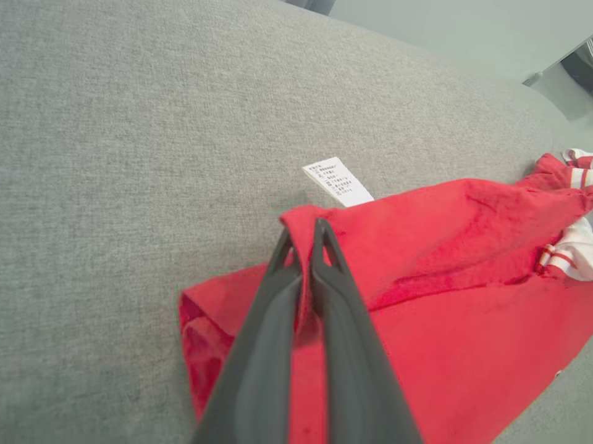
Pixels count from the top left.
i need the depth for pixel 157,383
(Unit: millimeters) A rough figure will do. Don't use digits. -> one hundred eighteen millimetres
the depth at pixel 33,177 in millimeters? A rough figure will do. Don't use digits. -> one hundred twenty-three millimetres
Say the depth of pixel 454,145. (Unit: millimeters) A rough figure will do. Don't use digits. -> two hundred seventy-one millimetres
How far into the scene is pixel 537,245, counting from the camera in millimeters? A rough figure will do. Don't use digits. -> two hundred forty-eight millimetres
Is pixel 0,110 at a shallower depth than pixel 188,102? Answer yes or no. -> yes
From this vantage point, how far off is pixel 254,140 in millimeters? A rough figure will do. Don't use digits. -> one hundred seventy-eight millimetres
Tell me how far it is between pixel 454,145 and pixel 537,245. (Unit: millimeters) A rough figure will do. Don't use digits. -> one hundred ten millimetres
